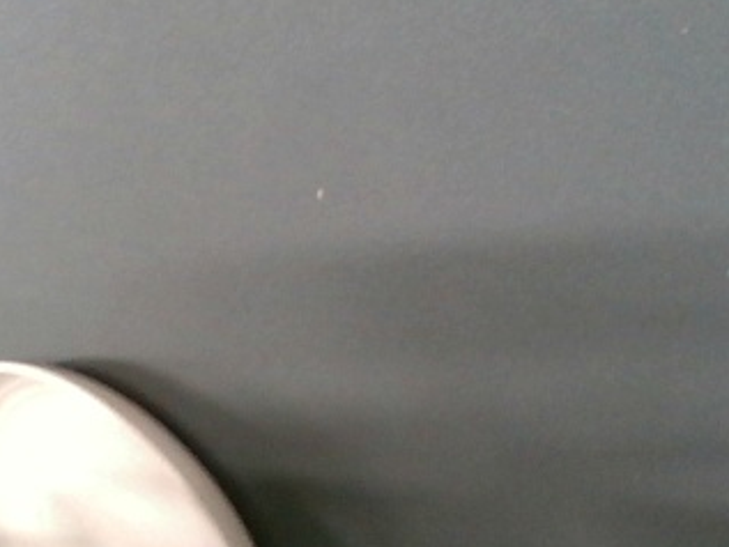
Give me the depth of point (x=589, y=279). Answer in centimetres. Around 21.8 centimetres.
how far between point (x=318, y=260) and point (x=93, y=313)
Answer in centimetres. Roughly 10.3 centimetres in a straight line.
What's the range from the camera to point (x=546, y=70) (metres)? Its depth is about 0.209 metres.
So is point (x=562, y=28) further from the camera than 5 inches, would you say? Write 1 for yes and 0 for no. 1
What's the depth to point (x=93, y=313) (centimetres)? Close to 31.4 centimetres.
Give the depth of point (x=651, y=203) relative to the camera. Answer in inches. Somewhere near 8.1 inches.
